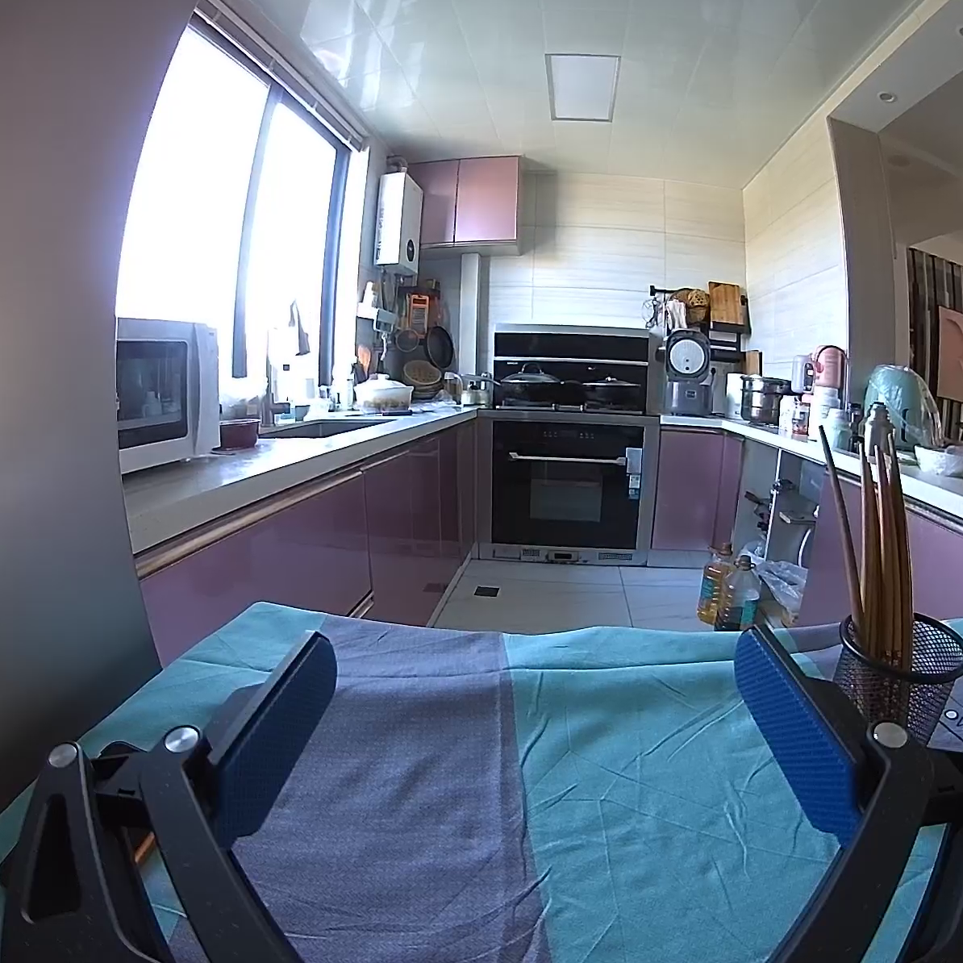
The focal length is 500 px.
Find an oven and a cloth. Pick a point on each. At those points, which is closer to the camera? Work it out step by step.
Oven: pixel (567, 482), depth ≈ 247.4 cm
Cloth: pixel (499, 824), depth ≈ 22.4 cm
Depths: 22.4 < 247.4
Answer: cloth
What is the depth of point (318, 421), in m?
1.643
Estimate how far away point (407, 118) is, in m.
1.871
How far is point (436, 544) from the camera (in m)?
1.865
